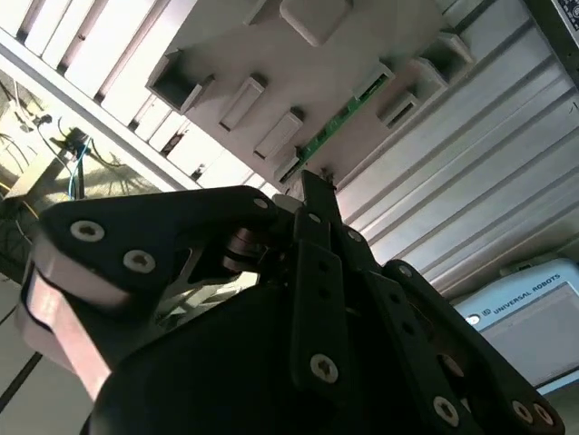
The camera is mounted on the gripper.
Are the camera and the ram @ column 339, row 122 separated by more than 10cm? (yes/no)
Yes
